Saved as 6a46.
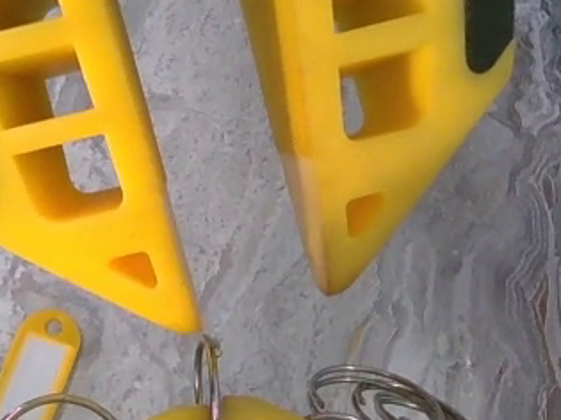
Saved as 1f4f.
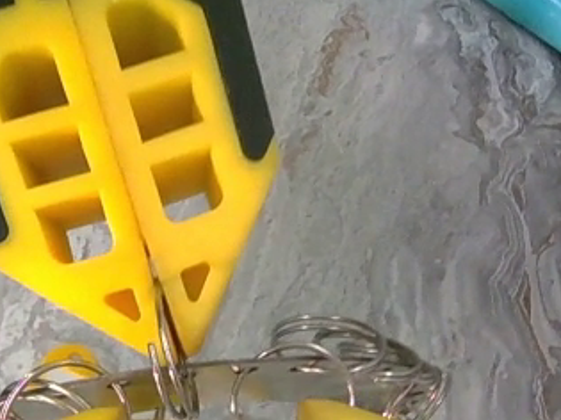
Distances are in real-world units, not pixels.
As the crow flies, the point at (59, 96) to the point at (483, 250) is 24.4 cm.
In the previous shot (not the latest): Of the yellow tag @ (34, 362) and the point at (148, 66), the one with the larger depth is the point at (148, 66).
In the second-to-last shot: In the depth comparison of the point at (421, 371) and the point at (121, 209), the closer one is the point at (121, 209).
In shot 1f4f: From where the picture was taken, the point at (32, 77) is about 10.7 cm away.
